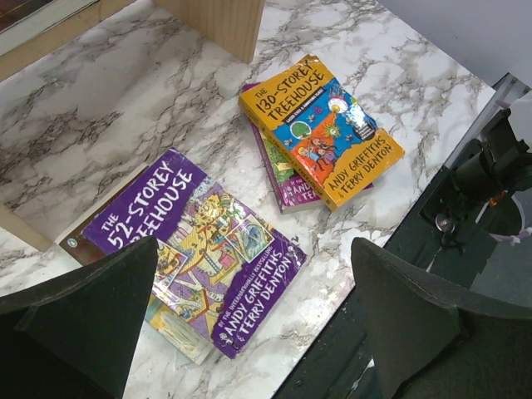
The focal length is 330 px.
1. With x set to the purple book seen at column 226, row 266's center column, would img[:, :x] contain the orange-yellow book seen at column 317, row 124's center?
no
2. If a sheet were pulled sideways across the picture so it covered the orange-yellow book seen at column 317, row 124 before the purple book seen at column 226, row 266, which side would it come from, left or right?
right
